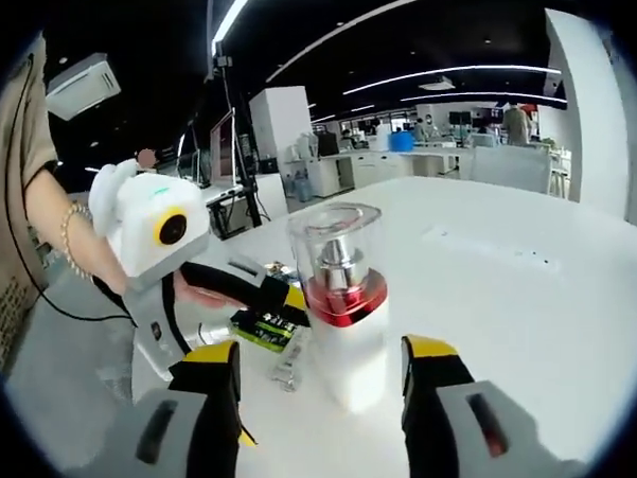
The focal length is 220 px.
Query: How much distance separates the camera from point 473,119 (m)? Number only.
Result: 3.33
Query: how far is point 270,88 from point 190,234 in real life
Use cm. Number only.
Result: 490
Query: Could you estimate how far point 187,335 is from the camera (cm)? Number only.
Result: 23
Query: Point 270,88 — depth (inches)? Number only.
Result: 149
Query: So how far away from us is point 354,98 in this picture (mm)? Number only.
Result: 4768
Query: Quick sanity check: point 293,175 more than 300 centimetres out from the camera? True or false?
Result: True
